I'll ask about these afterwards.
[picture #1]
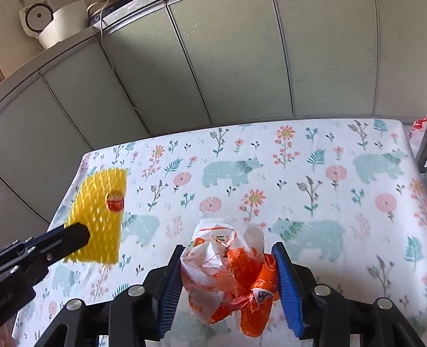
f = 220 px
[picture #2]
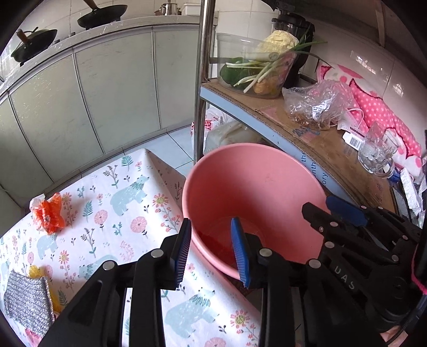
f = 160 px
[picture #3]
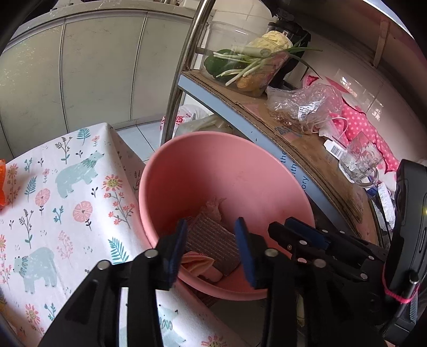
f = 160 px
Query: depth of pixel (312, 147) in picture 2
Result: 25.6 cm.
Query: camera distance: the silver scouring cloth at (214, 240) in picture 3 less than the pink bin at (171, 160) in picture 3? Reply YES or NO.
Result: NO.
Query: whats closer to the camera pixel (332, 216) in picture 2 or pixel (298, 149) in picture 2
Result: Pixel (332, 216) in picture 2.
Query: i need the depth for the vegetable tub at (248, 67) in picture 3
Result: 29.6 cm.
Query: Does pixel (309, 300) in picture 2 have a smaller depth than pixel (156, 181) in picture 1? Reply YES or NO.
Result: YES.
